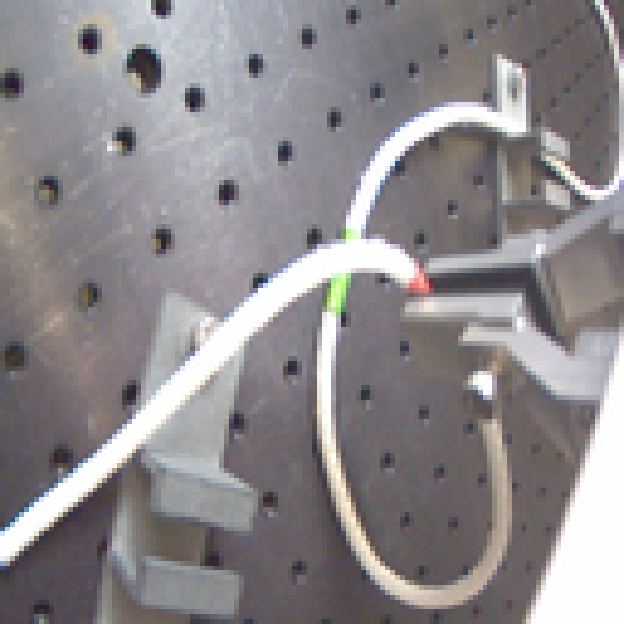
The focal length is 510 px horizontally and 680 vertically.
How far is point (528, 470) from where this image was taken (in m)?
0.268

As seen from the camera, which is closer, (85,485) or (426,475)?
(85,485)

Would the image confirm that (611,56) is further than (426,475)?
Yes

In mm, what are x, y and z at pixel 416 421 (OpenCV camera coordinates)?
(42, 33, 209)

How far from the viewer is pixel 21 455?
12.0 centimetres

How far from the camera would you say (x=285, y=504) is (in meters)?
0.171

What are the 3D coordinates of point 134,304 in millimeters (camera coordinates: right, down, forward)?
(-52, -2, 139)

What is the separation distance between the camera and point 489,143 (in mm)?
240

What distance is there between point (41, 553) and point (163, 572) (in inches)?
1.56

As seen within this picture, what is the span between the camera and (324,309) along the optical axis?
7.02 inches

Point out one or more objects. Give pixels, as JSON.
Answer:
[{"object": "green band", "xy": [338, 294]}]

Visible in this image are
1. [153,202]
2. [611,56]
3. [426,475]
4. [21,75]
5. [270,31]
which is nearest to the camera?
[21,75]

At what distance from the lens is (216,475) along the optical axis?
135mm

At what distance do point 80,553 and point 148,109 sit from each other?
9.8cm

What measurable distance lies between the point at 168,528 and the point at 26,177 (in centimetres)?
8.5

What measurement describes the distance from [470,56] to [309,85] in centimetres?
10.2

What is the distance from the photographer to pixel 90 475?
120 millimetres

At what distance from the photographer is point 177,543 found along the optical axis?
14.4 cm
